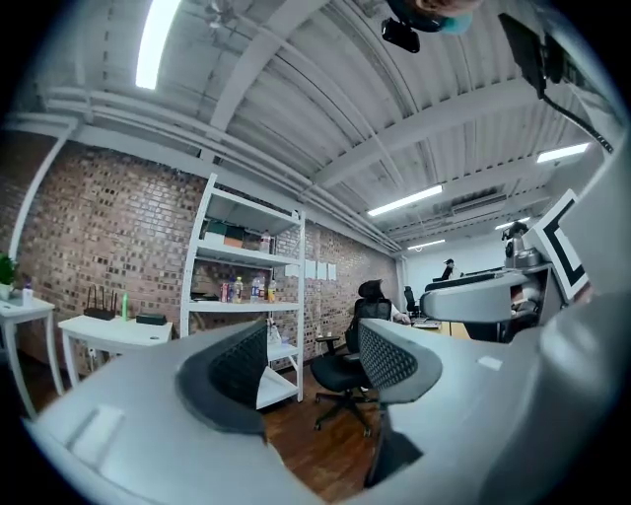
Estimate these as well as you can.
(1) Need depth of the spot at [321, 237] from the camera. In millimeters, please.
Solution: 2782
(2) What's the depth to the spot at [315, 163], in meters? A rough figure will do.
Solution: 2.09
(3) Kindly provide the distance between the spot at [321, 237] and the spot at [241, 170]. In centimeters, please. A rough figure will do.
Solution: 175
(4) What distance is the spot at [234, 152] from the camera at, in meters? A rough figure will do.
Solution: 1.36
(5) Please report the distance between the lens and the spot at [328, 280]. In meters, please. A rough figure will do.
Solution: 2.67
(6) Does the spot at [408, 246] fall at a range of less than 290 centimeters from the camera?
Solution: No
